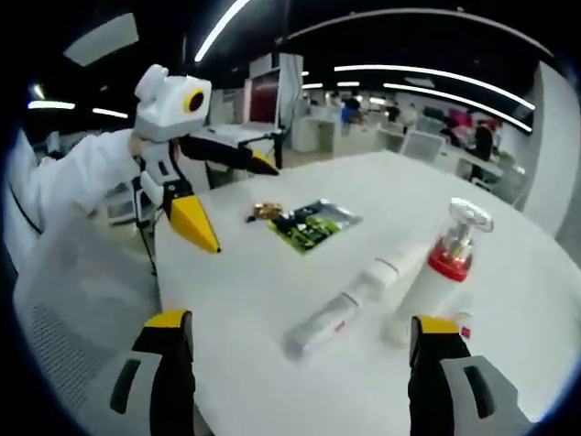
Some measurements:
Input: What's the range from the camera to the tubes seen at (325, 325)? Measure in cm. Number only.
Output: 17.2
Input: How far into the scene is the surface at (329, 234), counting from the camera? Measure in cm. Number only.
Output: 33.7
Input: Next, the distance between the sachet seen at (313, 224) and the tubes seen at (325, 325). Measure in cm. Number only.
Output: 21.5
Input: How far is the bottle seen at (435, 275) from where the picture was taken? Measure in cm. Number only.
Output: 10.8
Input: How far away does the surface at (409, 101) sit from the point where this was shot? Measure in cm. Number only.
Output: 319.4
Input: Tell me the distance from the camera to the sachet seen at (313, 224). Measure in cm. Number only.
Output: 36.4
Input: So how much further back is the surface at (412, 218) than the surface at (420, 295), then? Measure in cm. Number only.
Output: 25.3
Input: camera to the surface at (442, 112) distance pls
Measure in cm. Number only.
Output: 273.1
